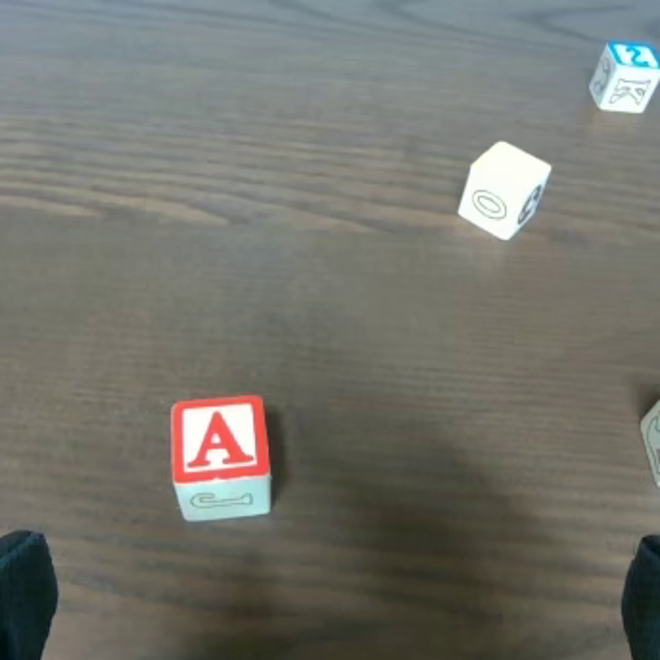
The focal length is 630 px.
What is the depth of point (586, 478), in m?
0.23
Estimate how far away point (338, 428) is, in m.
0.24
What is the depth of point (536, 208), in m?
0.33
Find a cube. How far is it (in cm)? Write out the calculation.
Pixel: (507, 181)
Edge pixels: (483, 229), (521, 152)
Span in pixels = sqrt((521 - 483)^2 + (229 - 152)^2) = 86 px
Physical span ≈ 4.0 cm
Depth = focal length * physical span / span in pixels = 630 * 4.0 / 86 = 29.3 cm
